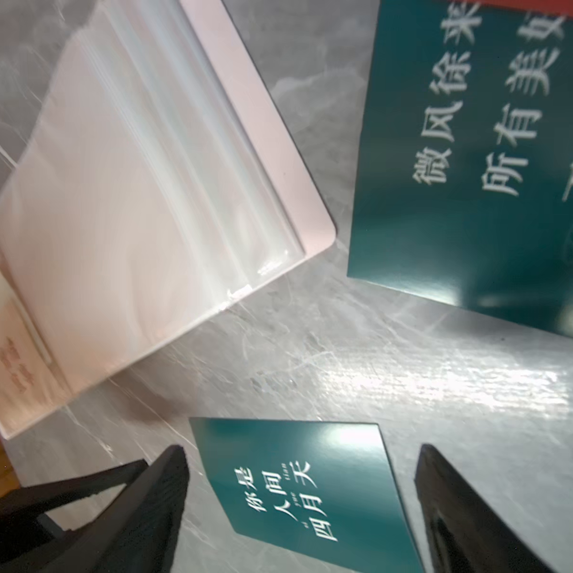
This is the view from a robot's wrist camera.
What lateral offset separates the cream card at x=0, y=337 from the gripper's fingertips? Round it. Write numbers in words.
left eleven inches

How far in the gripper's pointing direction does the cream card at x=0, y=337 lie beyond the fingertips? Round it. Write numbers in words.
seven inches

